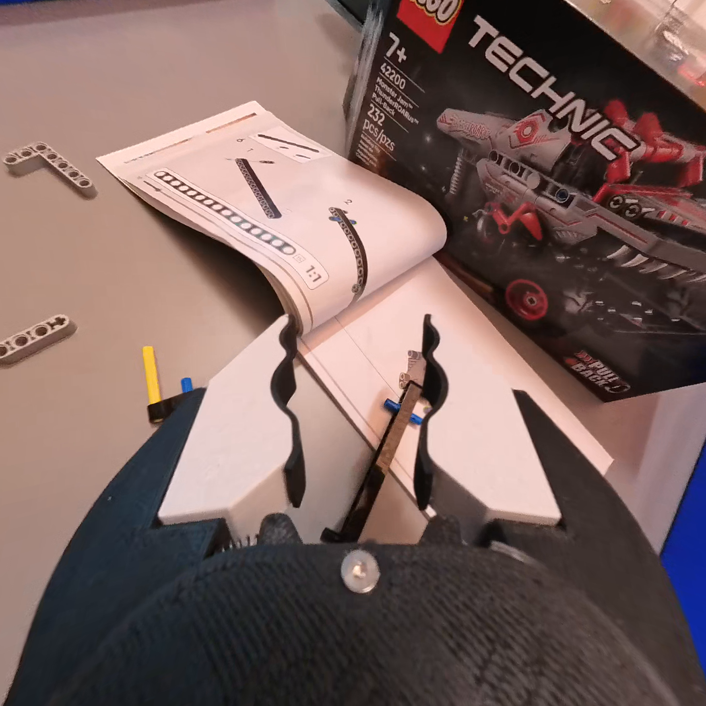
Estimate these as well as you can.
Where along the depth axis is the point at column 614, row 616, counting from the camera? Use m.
0.05 m
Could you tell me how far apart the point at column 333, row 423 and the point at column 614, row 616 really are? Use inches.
6 in
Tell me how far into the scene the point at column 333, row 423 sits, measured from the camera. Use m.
0.18 m
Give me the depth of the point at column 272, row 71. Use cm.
27 cm
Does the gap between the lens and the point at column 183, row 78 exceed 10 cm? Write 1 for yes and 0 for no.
1
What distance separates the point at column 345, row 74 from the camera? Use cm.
29 cm
